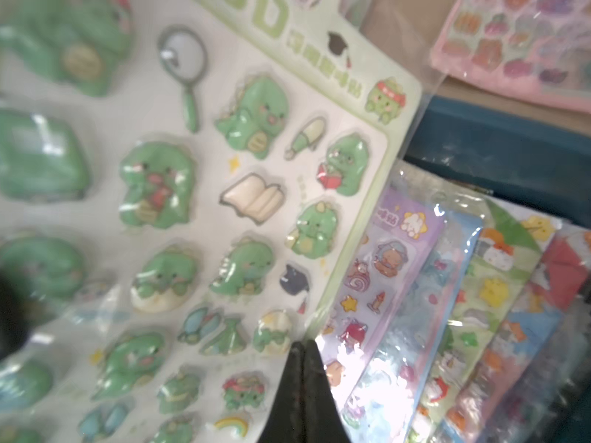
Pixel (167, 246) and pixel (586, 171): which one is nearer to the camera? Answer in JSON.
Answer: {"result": "pixel (167, 246)"}
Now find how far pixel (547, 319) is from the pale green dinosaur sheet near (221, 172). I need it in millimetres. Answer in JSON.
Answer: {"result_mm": 143}
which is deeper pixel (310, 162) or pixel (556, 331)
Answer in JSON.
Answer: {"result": "pixel (556, 331)"}
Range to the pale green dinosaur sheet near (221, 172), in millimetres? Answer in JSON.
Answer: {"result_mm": 65}
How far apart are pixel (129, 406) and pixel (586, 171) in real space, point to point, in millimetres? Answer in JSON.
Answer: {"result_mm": 171}
